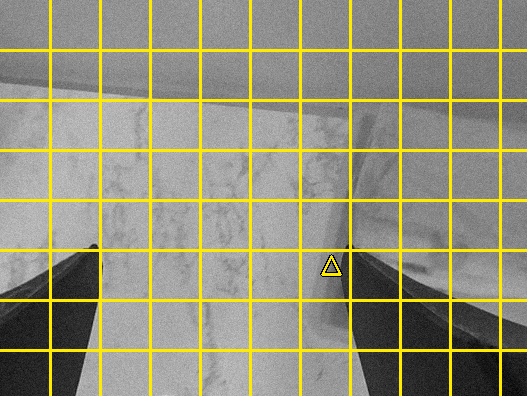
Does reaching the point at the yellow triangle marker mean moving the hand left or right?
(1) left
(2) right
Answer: (2) right
